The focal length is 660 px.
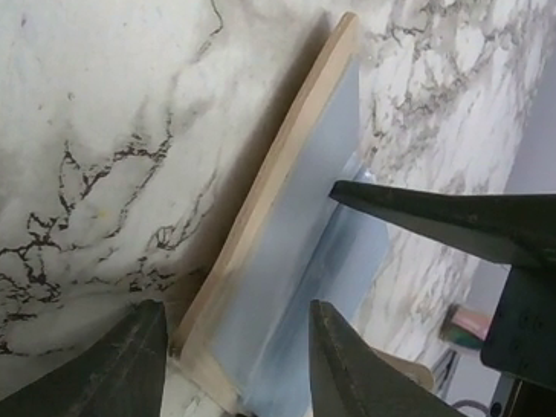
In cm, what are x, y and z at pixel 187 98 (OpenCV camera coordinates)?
(-1.9, -2.3, 13.8)

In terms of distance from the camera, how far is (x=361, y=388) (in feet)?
0.30

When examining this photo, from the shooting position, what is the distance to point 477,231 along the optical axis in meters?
0.20

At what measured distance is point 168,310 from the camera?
0.525 ft

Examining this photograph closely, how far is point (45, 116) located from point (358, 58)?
0.14 m

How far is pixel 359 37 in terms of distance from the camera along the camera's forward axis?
21.5 centimetres

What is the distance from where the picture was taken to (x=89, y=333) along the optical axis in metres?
0.13

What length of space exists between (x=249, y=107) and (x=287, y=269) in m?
0.07

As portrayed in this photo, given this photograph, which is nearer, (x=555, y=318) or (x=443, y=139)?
(x=555, y=318)

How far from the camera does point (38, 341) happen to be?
0.393ft

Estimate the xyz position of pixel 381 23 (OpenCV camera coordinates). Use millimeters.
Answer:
(35, -63, 228)

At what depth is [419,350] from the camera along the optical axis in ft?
1.93

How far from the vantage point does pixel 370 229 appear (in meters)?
0.28

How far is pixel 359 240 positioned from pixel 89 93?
0.567ft

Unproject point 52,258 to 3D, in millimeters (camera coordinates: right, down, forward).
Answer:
(-40, 9, 116)

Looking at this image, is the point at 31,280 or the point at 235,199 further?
the point at 235,199

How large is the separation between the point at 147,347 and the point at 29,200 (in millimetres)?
33

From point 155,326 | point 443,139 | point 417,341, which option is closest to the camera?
point 155,326

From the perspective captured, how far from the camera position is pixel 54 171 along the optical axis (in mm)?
110

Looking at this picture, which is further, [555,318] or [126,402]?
[555,318]

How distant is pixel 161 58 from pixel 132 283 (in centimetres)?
4.8

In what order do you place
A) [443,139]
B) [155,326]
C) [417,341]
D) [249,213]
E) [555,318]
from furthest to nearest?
[417,341] → [443,139] → [555,318] → [249,213] → [155,326]

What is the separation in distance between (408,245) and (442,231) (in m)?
0.18
